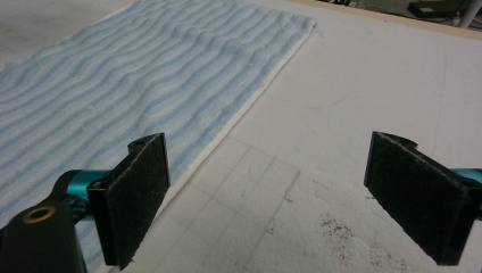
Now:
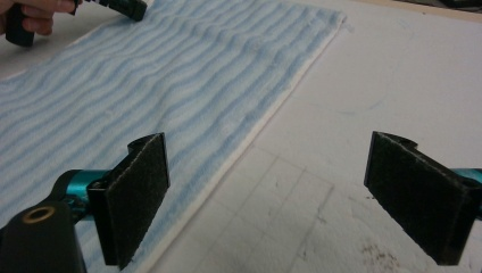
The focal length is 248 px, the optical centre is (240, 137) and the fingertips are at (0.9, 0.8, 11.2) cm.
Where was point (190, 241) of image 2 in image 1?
[169, 221]
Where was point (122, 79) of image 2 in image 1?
[104, 76]
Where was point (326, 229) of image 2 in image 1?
[292, 207]
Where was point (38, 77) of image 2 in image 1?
[17, 74]
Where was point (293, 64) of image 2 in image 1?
[267, 64]
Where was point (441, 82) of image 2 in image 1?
[398, 82]
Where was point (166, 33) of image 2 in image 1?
[148, 34]
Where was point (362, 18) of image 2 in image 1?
[331, 24]
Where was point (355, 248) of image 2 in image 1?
[316, 223]
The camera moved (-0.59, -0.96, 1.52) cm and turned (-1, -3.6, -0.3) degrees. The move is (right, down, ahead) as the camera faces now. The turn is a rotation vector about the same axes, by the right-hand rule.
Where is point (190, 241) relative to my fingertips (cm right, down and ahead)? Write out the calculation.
In image 1: (169, 221)
Lens distortion: small
With the camera's turn undone = (169, 221) rotated by (1, 3.6, 0.3) degrees = (186, 215)
Parallax in y = 215 - 241 = -26 px
Pixels from centre = 215 - 137 = 78 px
Depth = (focal length · move down - pixels from centre · move ahead) / parallax = (248 · (-0.96) - 78 · 1.52) / (-26) = (-238.08 - 118.56) / (-26) = -356.64 / (-26) = 13.7 cm
Right of the camera = (x - centre x) · depth / focal length = (190 - 240) · 13.7 / 248 = -2.8 cm
Down from the camera = (y - centre y) · depth / focal length = (241 - 137) · 13.7 / 248 = 5.7 cm
Offset = (right, down, depth) - fingertips = (-2.8, 5.7, 13.7) - (0.9, 0.8, 11.2) = (-3.7, 4.9, 2.5) cm
Between the fingers? no
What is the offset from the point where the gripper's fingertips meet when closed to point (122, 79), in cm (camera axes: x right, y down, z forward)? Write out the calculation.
In image 1: (104, 76)
Lens distortion: small
With the camera's turn undone = (104, 76) rotated by (1, 3.6, 0.3) degrees = (123, 73)
Parallax in y = 73 - 79 = -6 px, too small to triangulate
Depth by eye ≈ 23.8 cm
Right of the camera = (x - centre x) · depth / focal length = (122 - 240) · 23.8 / 248 = -11.3 cm
Down from the camera = (y - centre y) · depth / focal length = (79 - 137) · 23.8 / 248 = -5.6 cm
Offset = (right, down, depth) - fingertips = (-11.3, -5.6, 23.8) - (0.9, 0.8, 11.2) = (-12.2, -6.4, 12.6) cm
Between the fingers? no
